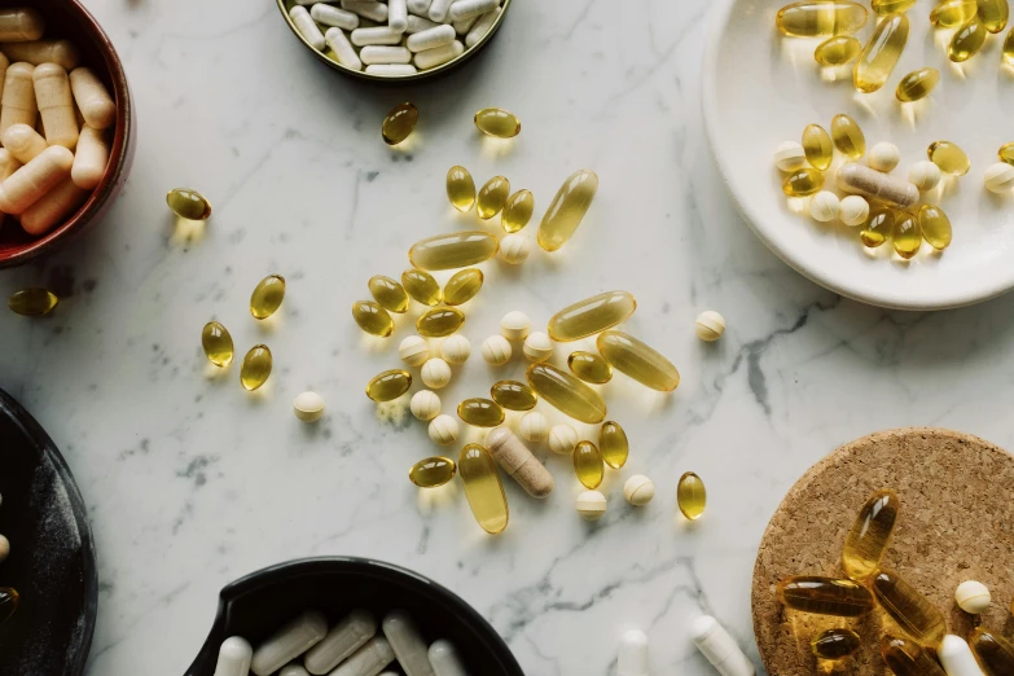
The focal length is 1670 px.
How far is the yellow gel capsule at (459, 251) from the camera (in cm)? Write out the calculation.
Opposite edges: (408, 258), (499, 243)
True size ~ 2.4 cm
Size in pixels = sqrt((499 - 408)**2 + (258 - 243)**2) = 92 px
Depth = focal length * true size / size in pixels = 1670 * 2.4 / 92 = 43.6 cm
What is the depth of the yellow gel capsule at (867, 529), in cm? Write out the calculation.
Opposite edges: (886, 489), (852, 579)
True size ~ 2.4 cm
Size in pixels = sqrt((886 - 852)**2 + (579 - 489)**2) = 96 px
Depth = focal length * true size / size in pixels = 1670 * 2.4 / 96 = 41.8 cm
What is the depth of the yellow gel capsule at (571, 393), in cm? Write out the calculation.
Opposite edges: (527, 370), (605, 416)
True size ~ 2.3 cm
Size in pixels = sqrt((605 - 527)**2 + (416 - 370)**2) = 91 px
Depth = focal length * true size / size in pixels = 1670 * 2.3 / 91 = 42.2 cm
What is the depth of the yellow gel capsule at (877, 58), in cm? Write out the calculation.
Opposite edges: (902, 14), (860, 91)
True size ~ 2.3 cm
Size in pixels = sqrt((902 - 860)**2 + (91 - 14)**2) = 88 px
Depth = focal length * true size / size in pixels = 1670 * 2.3 / 88 = 43.6 cm
